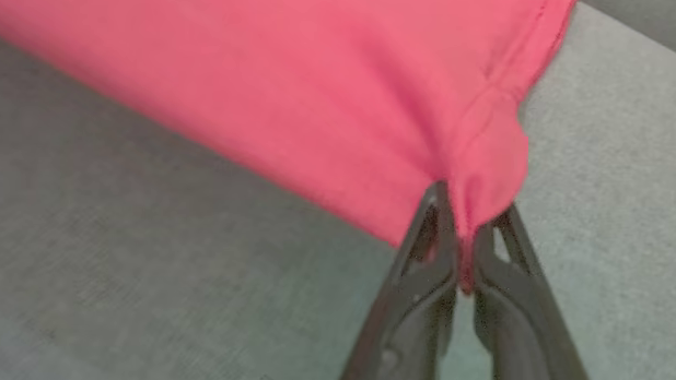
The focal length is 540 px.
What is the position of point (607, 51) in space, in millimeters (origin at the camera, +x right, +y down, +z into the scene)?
(132, -69, 244)

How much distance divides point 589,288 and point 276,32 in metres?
0.132

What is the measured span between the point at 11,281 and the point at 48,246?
0.012 m

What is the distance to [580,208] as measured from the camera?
0.189 meters

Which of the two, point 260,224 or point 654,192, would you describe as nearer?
point 260,224

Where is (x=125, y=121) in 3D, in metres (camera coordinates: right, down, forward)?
(-0.064, -0.022, 0.183)

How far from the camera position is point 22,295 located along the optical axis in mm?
159

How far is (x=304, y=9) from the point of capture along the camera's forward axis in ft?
0.566

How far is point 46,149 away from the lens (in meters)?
0.177

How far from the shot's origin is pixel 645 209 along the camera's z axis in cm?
19.4

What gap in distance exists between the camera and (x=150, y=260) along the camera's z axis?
165mm

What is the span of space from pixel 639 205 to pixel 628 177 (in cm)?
1.3

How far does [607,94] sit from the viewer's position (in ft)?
0.738

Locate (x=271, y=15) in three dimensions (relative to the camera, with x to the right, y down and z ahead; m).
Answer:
(-0.020, -0.054, 0.171)

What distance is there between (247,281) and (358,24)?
8.3 centimetres

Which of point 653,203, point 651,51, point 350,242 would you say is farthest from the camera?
point 651,51

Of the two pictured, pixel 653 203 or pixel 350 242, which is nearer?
pixel 350 242

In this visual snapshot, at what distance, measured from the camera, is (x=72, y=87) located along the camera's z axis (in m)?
0.188

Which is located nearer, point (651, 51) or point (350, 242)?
point (350, 242)

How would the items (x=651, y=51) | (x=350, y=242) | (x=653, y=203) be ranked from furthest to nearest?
1. (x=651, y=51)
2. (x=653, y=203)
3. (x=350, y=242)

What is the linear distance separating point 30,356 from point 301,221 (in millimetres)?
74

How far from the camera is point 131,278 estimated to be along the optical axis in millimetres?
162

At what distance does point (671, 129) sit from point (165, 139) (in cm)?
20.7
